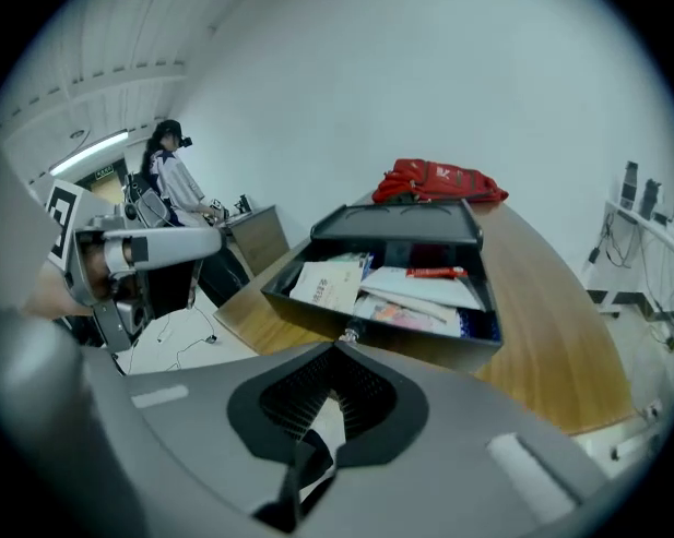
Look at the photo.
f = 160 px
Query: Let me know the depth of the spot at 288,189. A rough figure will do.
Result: 121 centimetres.
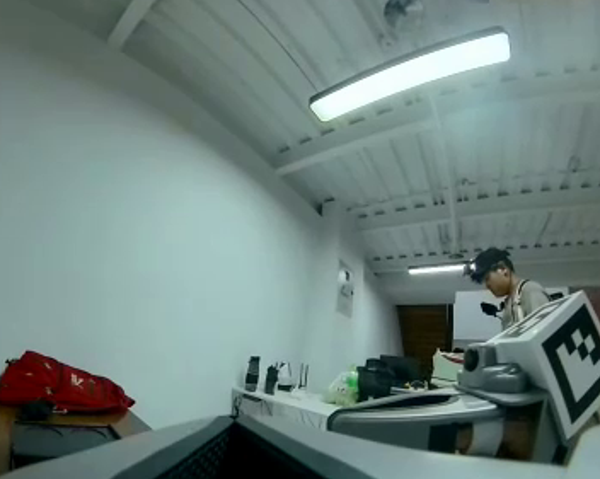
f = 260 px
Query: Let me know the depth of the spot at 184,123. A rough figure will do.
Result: 165 centimetres.
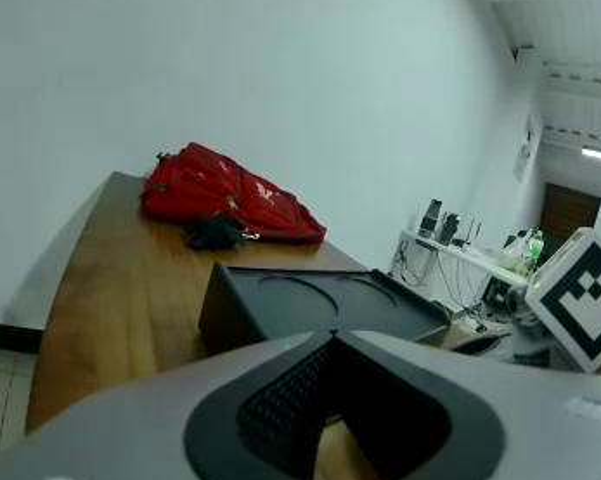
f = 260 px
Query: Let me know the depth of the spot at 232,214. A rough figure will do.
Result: 55 centimetres.
